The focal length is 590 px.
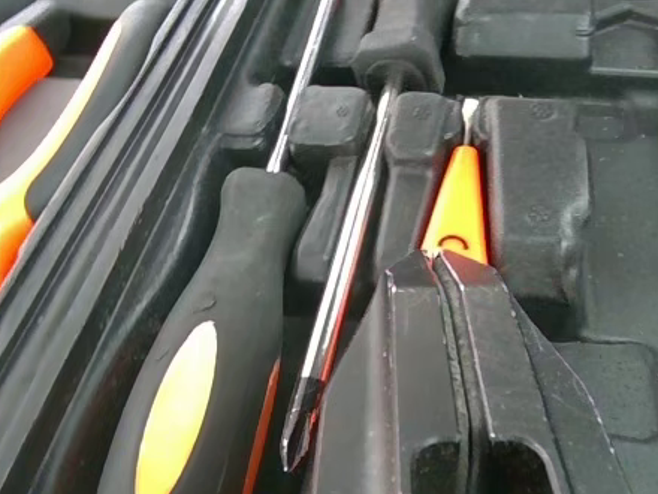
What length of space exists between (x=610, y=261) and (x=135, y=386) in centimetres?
9.5

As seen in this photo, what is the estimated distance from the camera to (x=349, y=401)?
0.209ft

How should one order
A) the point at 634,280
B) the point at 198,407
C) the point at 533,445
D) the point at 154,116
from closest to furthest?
the point at 533,445
the point at 198,407
the point at 634,280
the point at 154,116

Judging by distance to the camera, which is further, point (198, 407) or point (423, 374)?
point (198, 407)

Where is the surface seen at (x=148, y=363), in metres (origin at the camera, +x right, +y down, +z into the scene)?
(-0.030, 0.020, 0.104)

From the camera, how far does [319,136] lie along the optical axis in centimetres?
13.1

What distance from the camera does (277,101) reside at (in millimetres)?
143

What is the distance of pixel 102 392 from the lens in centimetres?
10.4

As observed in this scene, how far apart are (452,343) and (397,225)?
0.171ft

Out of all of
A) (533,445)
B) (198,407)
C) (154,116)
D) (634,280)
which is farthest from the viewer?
(154,116)

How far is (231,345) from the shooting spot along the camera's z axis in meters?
0.104

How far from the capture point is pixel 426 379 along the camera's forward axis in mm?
62

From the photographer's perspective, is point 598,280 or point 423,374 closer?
point 423,374

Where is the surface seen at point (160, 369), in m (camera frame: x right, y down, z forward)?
(-0.028, 0.020, 0.102)

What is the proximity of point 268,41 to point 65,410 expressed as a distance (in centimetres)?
10.4

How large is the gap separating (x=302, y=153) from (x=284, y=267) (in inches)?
1.15

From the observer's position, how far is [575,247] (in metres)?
0.108

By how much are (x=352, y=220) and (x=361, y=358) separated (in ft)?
0.169

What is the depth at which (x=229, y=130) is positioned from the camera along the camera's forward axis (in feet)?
0.453

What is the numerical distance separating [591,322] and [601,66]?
0.228 feet

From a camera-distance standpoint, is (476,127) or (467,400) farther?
(476,127)

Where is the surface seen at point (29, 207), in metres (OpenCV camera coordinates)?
(-0.062, -0.008, 0.128)

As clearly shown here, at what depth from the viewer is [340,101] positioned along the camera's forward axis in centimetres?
13.7
